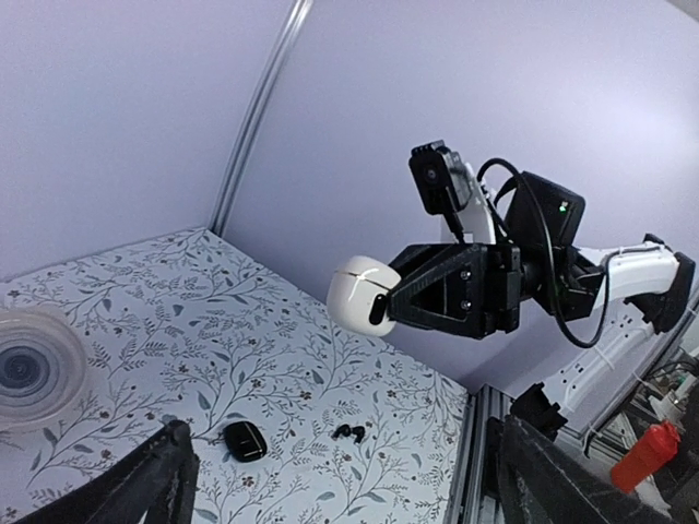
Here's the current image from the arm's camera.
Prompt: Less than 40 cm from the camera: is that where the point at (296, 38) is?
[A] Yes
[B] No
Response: [B]

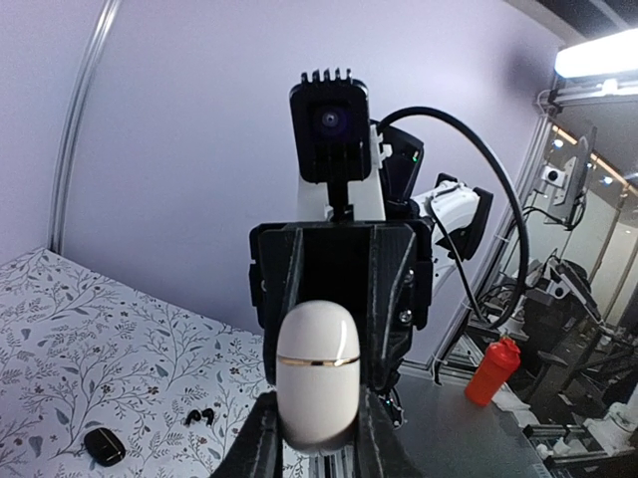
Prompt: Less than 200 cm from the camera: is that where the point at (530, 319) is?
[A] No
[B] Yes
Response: [B]

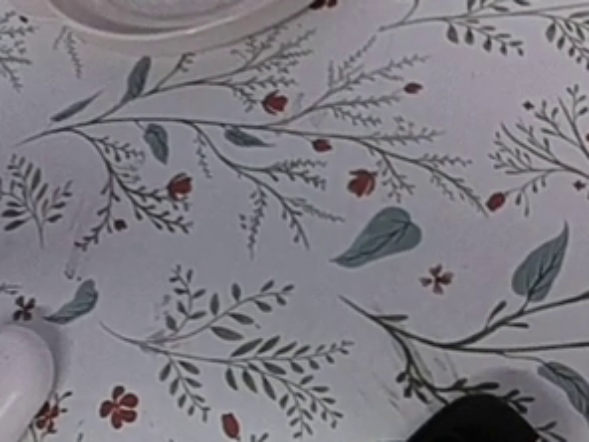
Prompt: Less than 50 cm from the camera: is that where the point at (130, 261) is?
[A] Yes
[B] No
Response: [A]

